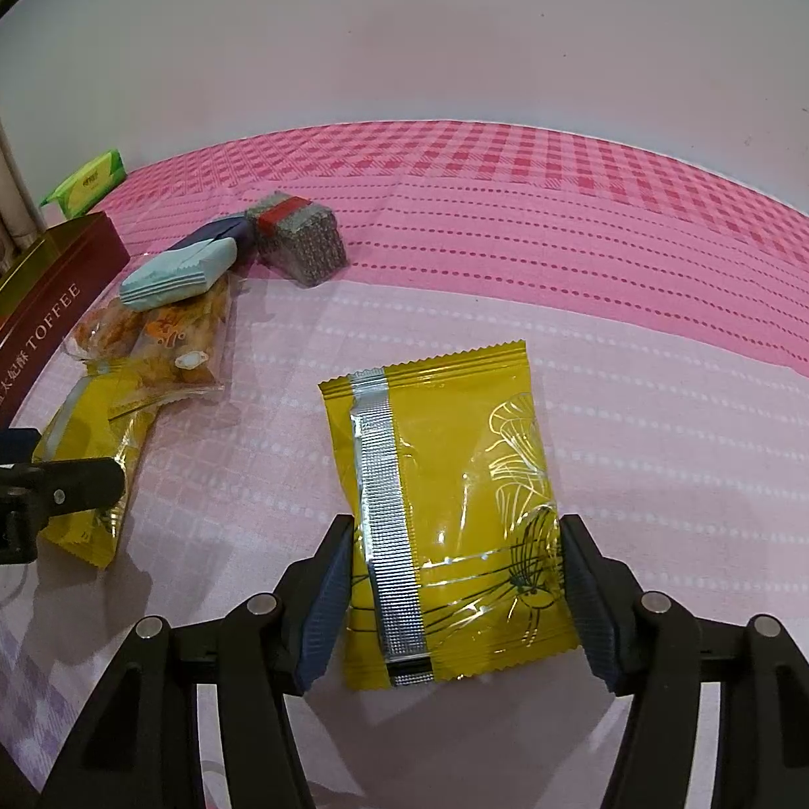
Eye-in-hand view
> Ignore everything else; how wide is the yellow packet at (462,593)?
[A] 5 centimetres
[B] 4 centimetres
[A]
